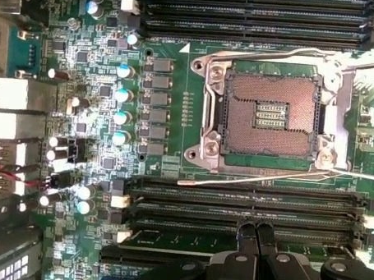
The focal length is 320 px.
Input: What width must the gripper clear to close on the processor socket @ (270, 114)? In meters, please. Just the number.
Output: 0.059
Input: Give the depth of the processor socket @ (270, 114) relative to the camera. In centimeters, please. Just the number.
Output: 19.9
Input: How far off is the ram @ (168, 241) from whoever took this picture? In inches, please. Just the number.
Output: 7.3
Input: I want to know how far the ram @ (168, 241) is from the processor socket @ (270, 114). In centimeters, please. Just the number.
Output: 9.6
